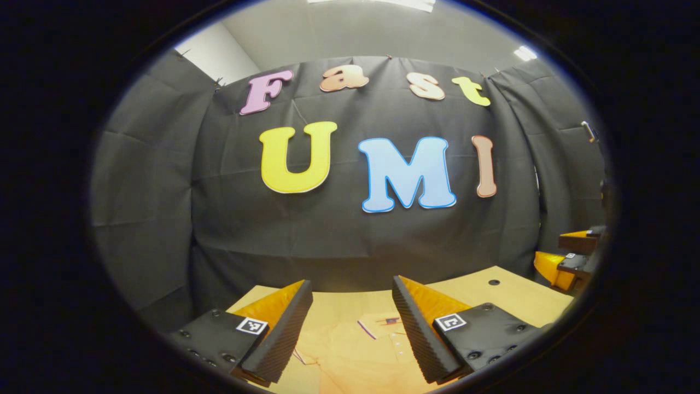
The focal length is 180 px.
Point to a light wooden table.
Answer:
(508,298)

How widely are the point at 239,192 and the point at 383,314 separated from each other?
799mm

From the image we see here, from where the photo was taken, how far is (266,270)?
65.2cm

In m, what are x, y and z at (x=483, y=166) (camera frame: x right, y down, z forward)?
(0.619, -0.186, 0.626)

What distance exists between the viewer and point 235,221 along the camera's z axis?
0.664 metres

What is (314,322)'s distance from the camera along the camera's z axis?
0.434 metres

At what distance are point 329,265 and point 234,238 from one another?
0.456m

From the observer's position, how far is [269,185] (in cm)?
67.0

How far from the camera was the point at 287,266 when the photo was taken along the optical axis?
25.65 inches

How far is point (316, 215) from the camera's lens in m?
0.661

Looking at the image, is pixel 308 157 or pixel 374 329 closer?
pixel 374 329

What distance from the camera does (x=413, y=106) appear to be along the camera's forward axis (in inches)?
26.57

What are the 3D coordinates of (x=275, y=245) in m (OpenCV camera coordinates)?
(-0.308, 0.204, 0.657)

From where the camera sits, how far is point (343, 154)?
0.669m

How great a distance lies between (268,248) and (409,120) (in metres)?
0.878

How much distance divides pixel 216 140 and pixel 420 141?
1.030 meters

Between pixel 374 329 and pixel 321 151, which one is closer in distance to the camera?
pixel 374 329
